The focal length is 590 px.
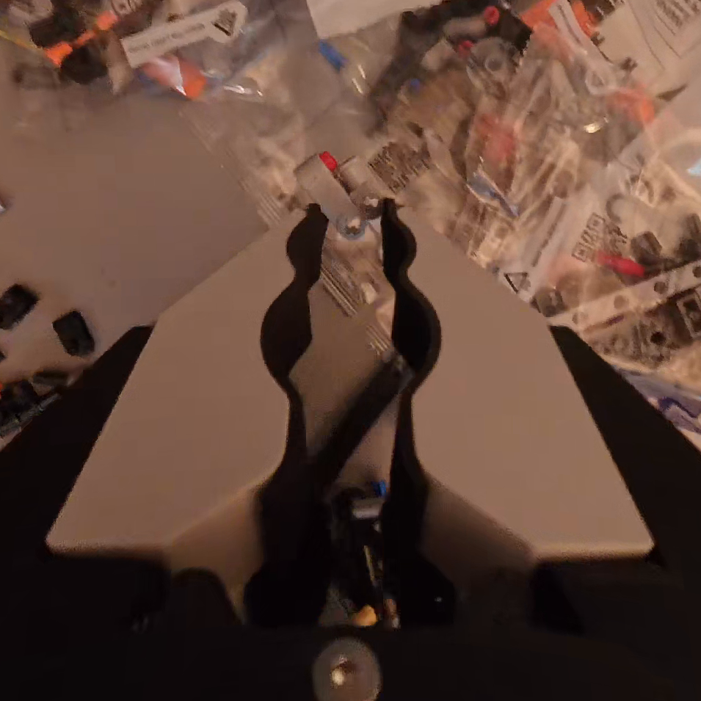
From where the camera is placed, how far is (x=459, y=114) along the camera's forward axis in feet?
0.671

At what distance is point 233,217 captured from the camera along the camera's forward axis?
0.696ft

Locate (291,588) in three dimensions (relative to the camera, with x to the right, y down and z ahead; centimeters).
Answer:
(-1.9, 7.5, 20.8)

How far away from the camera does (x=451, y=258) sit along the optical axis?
110 millimetres

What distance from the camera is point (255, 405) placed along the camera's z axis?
82mm

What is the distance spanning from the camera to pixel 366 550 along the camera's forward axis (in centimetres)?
20.8

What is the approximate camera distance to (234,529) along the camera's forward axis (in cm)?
7.0

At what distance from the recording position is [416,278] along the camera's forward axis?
0.104 metres

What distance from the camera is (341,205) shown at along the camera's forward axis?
144mm

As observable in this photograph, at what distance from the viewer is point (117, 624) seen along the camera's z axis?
6.1 centimetres
